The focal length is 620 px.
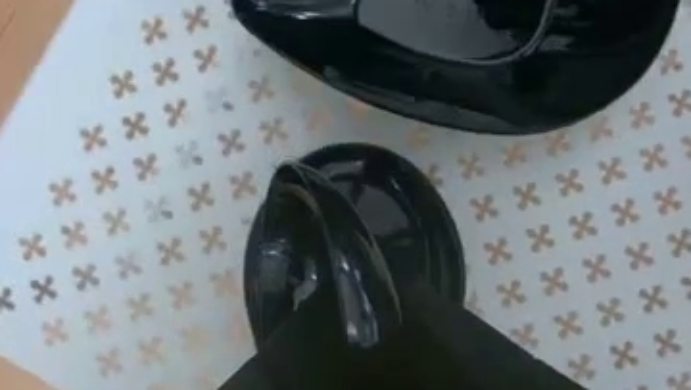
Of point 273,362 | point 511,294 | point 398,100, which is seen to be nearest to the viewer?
point 273,362

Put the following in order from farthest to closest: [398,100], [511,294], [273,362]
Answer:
[511,294], [398,100], [273,362]

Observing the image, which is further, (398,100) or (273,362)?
(398,100)

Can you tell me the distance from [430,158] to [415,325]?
0.239ft

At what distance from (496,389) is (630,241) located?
4.10 inches

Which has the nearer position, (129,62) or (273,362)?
(273,362)

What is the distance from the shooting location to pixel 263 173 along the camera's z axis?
6.05 inches

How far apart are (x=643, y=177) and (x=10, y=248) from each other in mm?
159

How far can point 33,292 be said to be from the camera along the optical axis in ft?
0.496

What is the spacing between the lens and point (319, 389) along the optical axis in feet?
0.216

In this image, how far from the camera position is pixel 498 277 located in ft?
0.507

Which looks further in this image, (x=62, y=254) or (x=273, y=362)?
(x=62, y=254)

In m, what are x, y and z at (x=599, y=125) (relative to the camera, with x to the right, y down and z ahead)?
(0.063, -0.017, 0.157)

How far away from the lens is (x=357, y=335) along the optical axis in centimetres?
8.8

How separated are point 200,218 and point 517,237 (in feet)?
0.258

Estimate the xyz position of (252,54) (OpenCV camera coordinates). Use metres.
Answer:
(-0.024, -0.035, 0.156)

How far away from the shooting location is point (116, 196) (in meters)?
0.153

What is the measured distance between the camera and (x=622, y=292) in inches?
6.10

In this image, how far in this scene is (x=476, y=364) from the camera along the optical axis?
0.074m

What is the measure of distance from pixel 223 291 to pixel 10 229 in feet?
0.184

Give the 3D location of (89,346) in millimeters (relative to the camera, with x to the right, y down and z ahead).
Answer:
(-64, 38, 151)

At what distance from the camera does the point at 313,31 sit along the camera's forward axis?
13.7 cm
